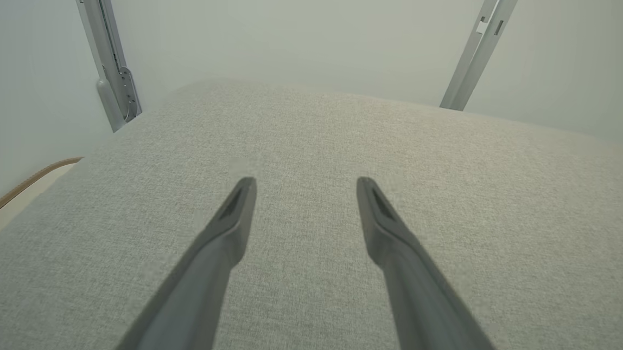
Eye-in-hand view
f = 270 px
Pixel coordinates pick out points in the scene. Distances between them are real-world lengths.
From pixel (392, 229), how far is pixel (558, 93)?
roughly 96.0 cm

What's the distance to pixel (392, 229) from the camera position?
roughly 8.1 cm

What depth does the camera see pixel (558, 93) at?
roughly 73.3 cm

